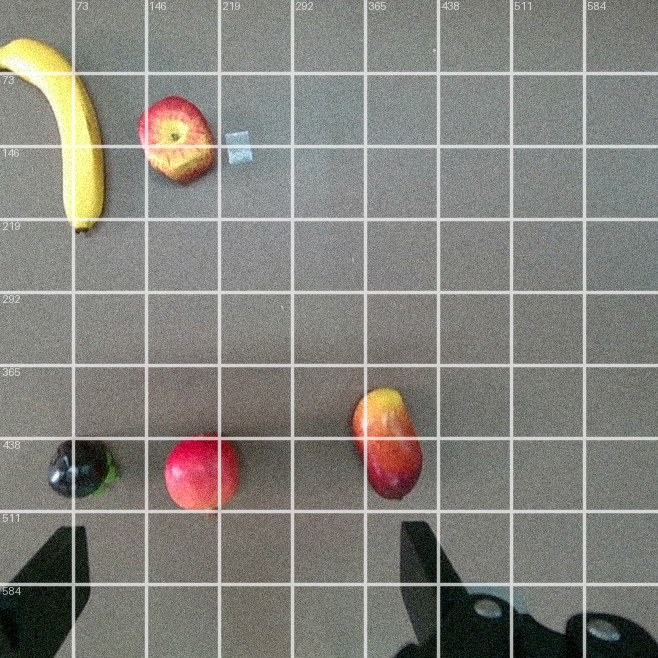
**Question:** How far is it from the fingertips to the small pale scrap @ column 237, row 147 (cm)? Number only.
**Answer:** 45.0

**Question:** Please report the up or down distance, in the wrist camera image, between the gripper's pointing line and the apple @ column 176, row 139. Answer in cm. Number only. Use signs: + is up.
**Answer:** 21.1

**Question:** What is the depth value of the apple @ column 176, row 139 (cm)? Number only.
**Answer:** 48.1

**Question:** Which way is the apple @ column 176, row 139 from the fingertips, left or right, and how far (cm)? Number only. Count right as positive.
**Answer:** -8.6

